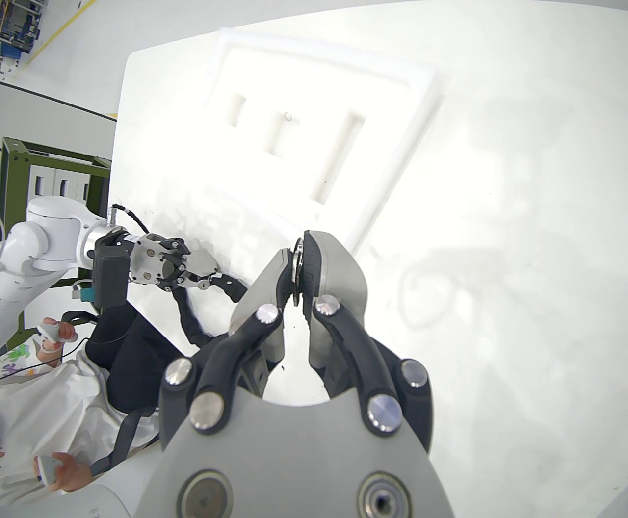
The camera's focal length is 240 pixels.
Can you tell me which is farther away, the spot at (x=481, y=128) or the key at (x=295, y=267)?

the spot at (x=481, y=128)

